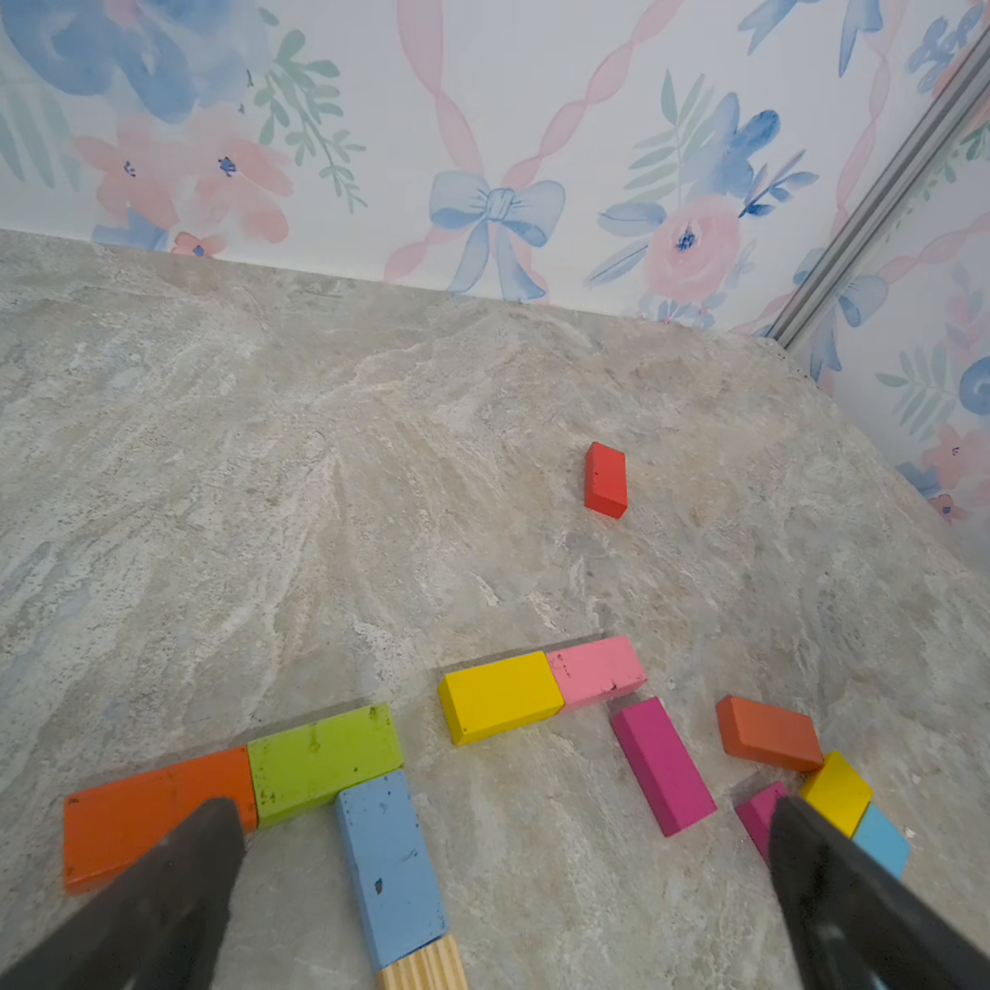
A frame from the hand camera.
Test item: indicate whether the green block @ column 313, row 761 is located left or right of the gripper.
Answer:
From what I can see, left.
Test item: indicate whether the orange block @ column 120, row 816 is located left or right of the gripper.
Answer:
From what I can see, left.
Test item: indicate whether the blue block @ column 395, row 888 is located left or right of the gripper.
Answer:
From what I can see, left.
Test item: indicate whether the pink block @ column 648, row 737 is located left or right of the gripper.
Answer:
From what I can see, right.
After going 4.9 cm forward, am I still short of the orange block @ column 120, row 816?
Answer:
Yes.
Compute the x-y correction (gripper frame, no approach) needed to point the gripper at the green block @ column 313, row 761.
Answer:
It's 8.0 cm left and 10.3 cm down.
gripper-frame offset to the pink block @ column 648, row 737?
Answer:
You'd move 7.3 cm right, 14.5 cm down and 14.4 cm forward.
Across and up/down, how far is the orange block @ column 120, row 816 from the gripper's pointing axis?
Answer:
It's 13.6 cm left and 9.2 cm down.
